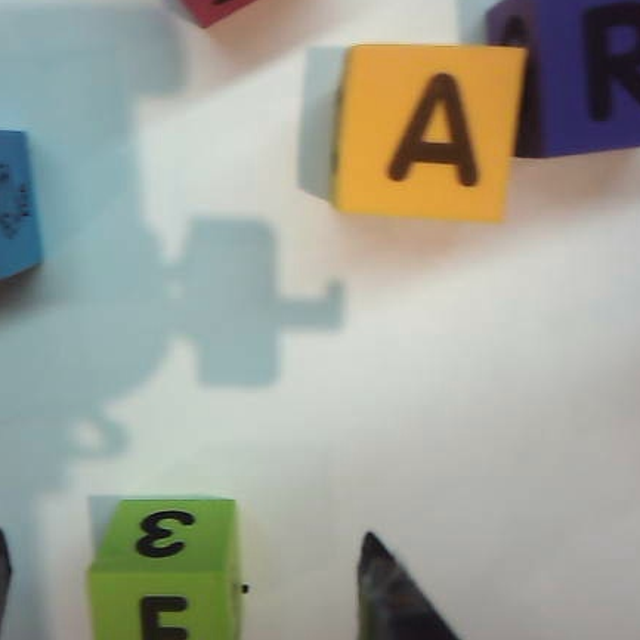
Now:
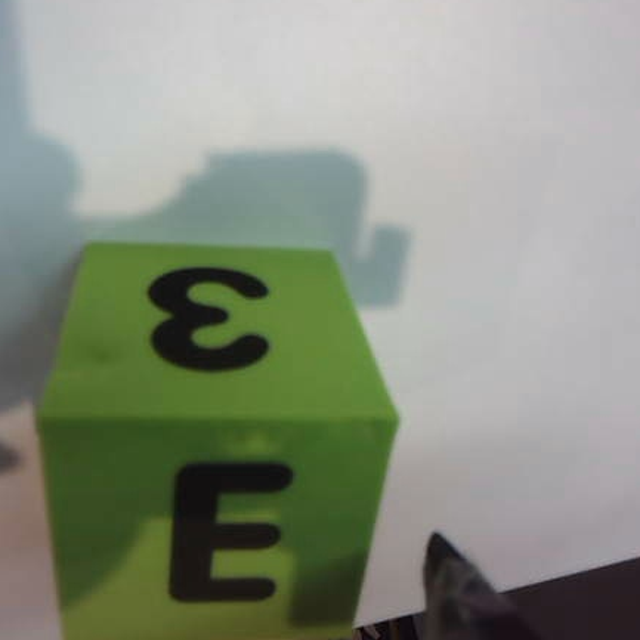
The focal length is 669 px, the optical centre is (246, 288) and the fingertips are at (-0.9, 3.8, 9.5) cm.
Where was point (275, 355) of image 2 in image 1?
[186, 550]
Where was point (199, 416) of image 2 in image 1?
[146, 574]
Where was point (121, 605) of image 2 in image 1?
out of view
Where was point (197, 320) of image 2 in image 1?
[157, 535]
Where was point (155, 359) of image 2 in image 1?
[135, 553]
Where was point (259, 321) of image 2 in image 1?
[184, 535]
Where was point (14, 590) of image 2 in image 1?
out of view
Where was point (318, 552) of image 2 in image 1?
out of view
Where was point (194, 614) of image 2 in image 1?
out of view
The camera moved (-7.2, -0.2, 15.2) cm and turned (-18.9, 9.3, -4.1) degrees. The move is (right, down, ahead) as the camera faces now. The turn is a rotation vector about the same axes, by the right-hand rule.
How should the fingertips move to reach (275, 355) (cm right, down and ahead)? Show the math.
In image 1: (186, 550)
Lens distortion: small
With the camera's turn undone = (186, 550) rotated by (18.9, -9.3, 4.1) degrees = (71, 312)
Disparity in x = 71 - 275 = -204 px
Pixels from centre = 71 - 246 = -175 px
Depth = (focal length · move right - pixels from centre · move ahead) / disparity = (669 · (-7.2) - (-175) · 15.2) / (-204) = (-4816.8 - (-2660)) / (-204) = -2156.8 / (-204) = 10.6 cm
Right of the camera = (x - centre x) · depth / focal length = (275 - 246) · 10.6 / 669 = 0.5 cm
Down from the camera = (y - centre y) · depth / focal length = (355 - 288) · 10.6 / 669 = 1.1 cm
Offset = (right, down, depth) - fingertips = (0.5, 1.1, 10.6) - (-0.9, 3.8, 9.5) = (1.4, -2.7, 1.1) cm
Would closing now pinch that exact spot? no
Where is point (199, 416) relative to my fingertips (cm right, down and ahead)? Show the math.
In image 1: (146, 574)
Lens distortion: small
With the camera's turn undone = (146, 574) rotated by (18.9, -9.3, 4.1) degrees = (31, 332)
Disparity in x = 31 - 199 = -168 px
Pixels from centre = 31 - 246 = -215 px
Depth = (focal length · move right - pixels from centre · move ahead) / disparity = (669 · (-7.2) - (-215) · 15.2) / (-168) = (-4816.8 - (-3268)) / (-168) = -1548.8 / (-168) = 9.2 cm
Right of the camera = (x - centre x) · depth / focal length = (199 - 246) · 9.2 / 669 = -0.6 cm
Down from the camera = (y - centre y) · depth / focal length = (416 - 288) · 9.2 / 669 = 1.8 cm
Offset = (right, down, depth) - fingertips = (-0.6, 1.8, 9.2) - (-0.9, 3.8, 9.5) = (0.3, -2.0, -0.3) cm
Would closing now pinch that exact spot? no
